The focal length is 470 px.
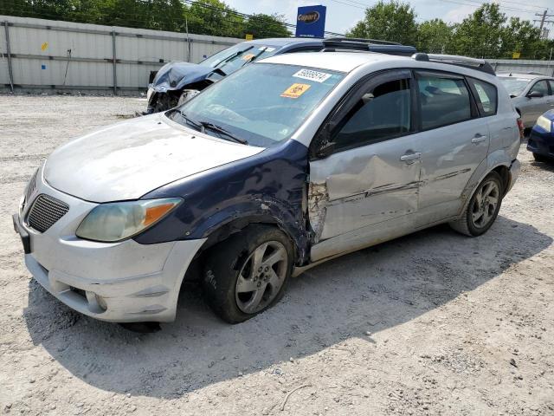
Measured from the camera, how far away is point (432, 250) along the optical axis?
4.69 m

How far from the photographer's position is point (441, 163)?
13.7 ft

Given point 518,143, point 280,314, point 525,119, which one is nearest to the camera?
point 280,314

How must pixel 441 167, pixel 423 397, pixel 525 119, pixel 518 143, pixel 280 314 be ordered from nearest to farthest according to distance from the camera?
pixel 423 397 < pixel 280 314 < pixel 441 167 < pixel 518 143 < pixel 525 119

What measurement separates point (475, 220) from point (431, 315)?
6.09 feet

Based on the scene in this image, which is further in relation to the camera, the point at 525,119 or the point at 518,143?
the point at 525,119

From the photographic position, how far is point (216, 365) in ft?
9.12

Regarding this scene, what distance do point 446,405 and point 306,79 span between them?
2445 mm

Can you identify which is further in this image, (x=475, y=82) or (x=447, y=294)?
(x=475, y=82)

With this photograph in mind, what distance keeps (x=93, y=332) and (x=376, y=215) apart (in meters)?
2.23

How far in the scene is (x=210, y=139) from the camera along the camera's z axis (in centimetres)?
329

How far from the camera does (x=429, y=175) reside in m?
4.09

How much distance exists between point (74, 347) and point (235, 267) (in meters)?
1.06

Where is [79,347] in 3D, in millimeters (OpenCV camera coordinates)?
(-1181, 830, 2828)

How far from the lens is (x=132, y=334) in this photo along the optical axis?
2.99m

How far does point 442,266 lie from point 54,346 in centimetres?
326

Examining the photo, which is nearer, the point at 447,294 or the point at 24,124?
the point at 447,294

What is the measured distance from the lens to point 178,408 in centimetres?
244

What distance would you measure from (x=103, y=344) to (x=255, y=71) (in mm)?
2534

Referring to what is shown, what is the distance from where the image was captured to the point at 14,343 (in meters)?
2.81

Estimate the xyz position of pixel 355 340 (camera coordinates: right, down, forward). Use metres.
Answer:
(0.52, 0.88, 3.15)

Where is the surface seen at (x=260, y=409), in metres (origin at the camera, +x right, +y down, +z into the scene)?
(-0.08, 1.06, 2.48)

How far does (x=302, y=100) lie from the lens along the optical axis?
3.50 m
